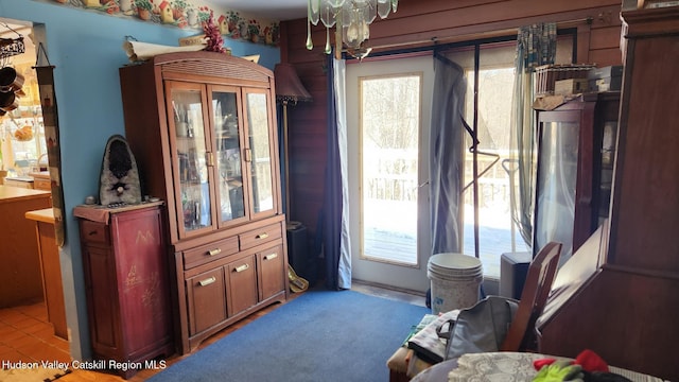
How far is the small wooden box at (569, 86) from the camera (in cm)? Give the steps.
Opposite edges: (554, 87), (588, 87)
Physical size ~ 15.5 cm
Apparent size = 588 - 554 = 34 px
Focal length ~ 430 px
Distance = focal length * physical size / apparent size = 430 * 15.5 / 34 = 196.0 cm
